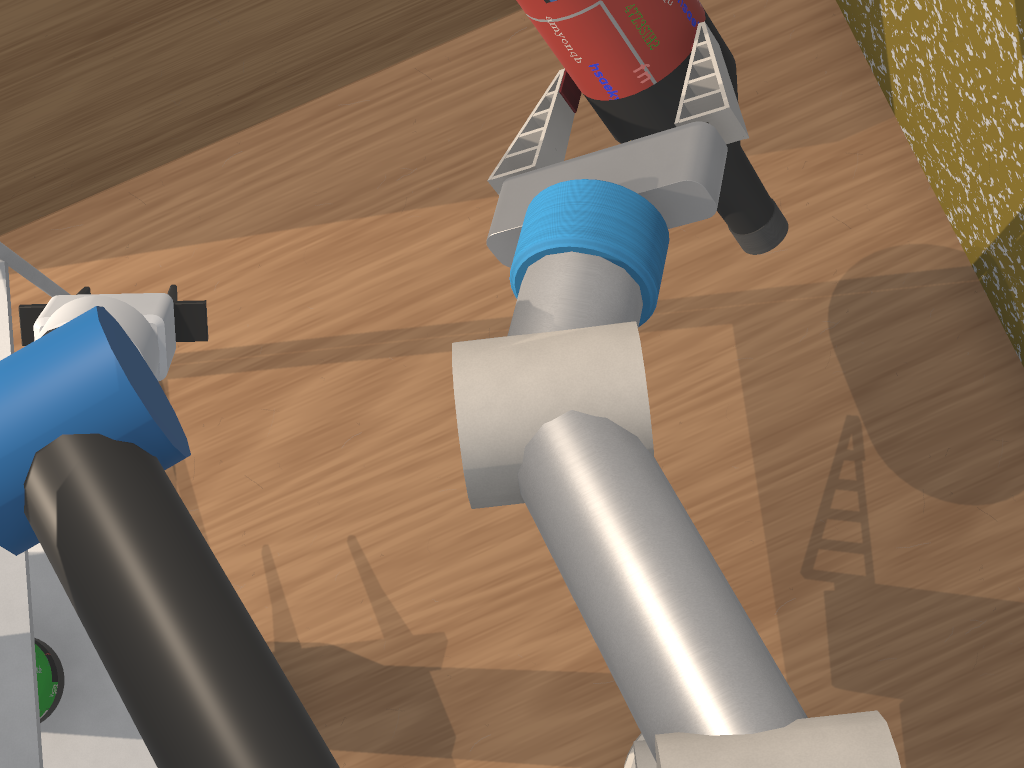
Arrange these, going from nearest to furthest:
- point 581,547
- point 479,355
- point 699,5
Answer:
1. point 581,547
2. point 479,355
3. point 699,5

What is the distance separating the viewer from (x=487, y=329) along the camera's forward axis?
1.225m

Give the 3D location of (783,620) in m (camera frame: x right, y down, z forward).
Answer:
(0.192, 0.167, 1.176)

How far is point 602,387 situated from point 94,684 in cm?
63.7

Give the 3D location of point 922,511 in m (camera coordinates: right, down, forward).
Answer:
(0.293, 0.091, 1.185)

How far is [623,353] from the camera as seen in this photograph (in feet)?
2.278

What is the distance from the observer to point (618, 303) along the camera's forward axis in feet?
2.408

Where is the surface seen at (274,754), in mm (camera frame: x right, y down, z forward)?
(-86, 134, 602)

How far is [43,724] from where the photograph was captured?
46.56 inches

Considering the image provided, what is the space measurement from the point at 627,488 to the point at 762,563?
54.9 centimetres

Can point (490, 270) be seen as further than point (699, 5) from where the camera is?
Yes

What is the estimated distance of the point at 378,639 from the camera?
3.896 feet

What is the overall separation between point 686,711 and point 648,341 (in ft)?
2.101

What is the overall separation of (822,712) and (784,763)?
62.0 cm

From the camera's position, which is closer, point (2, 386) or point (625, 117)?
point (2, 386)

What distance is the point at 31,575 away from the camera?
1202mm

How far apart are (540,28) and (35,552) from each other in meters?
0.600

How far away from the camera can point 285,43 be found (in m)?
1.371

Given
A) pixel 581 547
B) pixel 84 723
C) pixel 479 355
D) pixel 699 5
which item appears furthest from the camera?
pixel 84 723

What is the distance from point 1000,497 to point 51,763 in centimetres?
70.0

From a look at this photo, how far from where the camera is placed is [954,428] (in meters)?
1.194

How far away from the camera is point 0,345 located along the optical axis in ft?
3.009

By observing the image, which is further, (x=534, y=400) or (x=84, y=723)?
(x=84, y=723)
